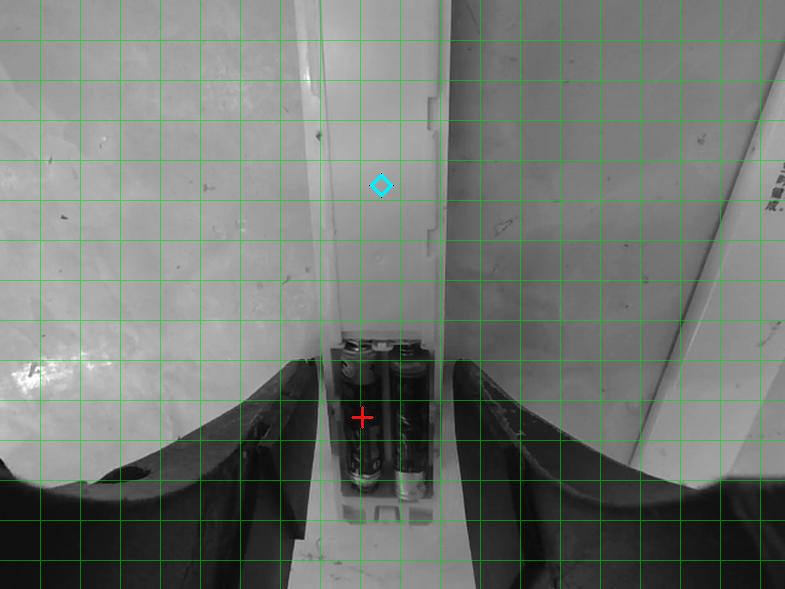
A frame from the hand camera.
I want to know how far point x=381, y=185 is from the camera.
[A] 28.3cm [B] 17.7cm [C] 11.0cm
C
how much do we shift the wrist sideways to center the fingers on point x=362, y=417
0.5cm to the left
